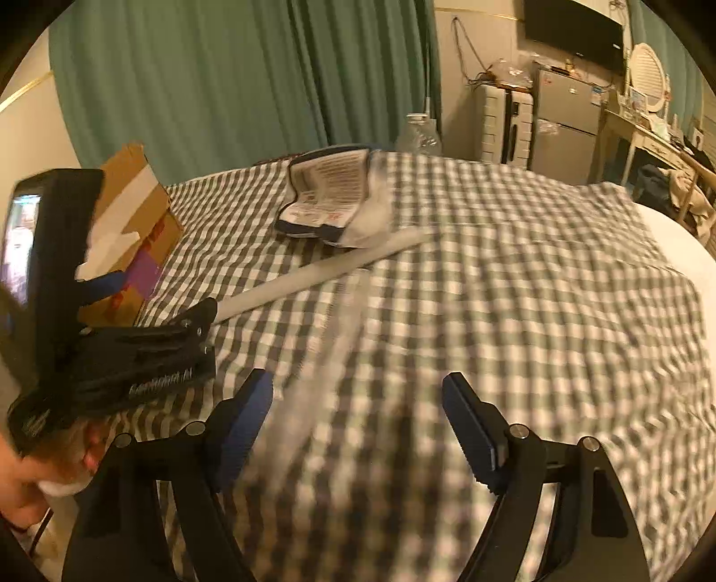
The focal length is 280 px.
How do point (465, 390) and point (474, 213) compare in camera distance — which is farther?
point (474, 213)

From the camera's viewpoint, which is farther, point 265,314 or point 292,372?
point 265,314

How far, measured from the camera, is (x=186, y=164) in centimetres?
83.6

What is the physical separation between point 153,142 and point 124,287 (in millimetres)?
875

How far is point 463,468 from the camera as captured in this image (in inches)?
4.40

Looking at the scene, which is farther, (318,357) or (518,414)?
(318,357)

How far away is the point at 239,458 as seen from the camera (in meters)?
0.072

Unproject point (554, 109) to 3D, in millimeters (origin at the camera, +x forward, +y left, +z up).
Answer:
(847, -970, 946)

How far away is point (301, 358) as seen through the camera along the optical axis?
171 millimetres

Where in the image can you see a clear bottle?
[416,131]

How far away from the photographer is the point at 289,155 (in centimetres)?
150.3

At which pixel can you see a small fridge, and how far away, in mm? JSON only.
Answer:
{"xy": [564, 121], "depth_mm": 870}

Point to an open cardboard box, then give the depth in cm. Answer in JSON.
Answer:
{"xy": [130, 224], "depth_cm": 20.4}

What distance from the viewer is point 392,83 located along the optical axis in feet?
4.467

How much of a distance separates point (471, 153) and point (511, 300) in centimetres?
179.2

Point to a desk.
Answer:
(648, 134)

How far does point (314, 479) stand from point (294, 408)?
45 mm

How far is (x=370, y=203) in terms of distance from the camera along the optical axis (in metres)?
0.178

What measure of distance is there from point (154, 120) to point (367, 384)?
1.120 meters

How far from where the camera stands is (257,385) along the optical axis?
0.313 feet

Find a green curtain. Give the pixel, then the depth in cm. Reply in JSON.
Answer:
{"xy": [223, 81], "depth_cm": 86.0}

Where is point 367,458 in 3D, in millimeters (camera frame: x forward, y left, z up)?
(124, -4, -80)

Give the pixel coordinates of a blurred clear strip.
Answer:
(331, 340)
